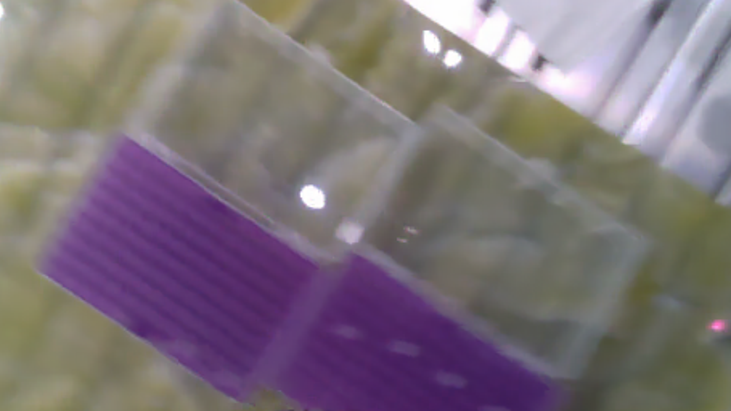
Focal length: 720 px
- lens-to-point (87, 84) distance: 15.1 inches.
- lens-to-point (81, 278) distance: 13.4 inches.
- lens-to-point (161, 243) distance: 13.5 inches.
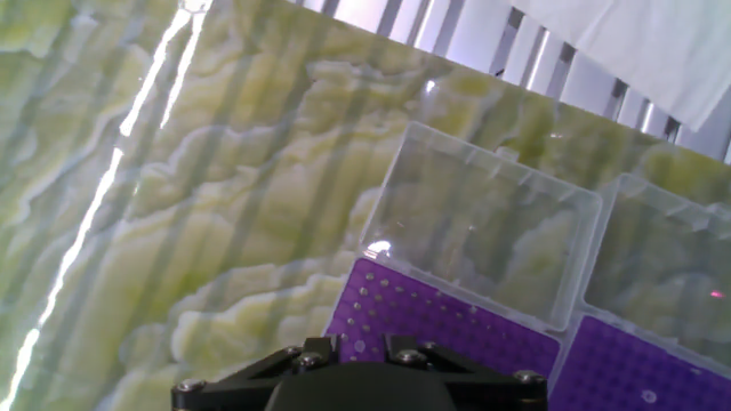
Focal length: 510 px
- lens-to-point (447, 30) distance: 12.7 inches.
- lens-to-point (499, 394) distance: 4.7 inches.
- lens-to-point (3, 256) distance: 11.3 inches.
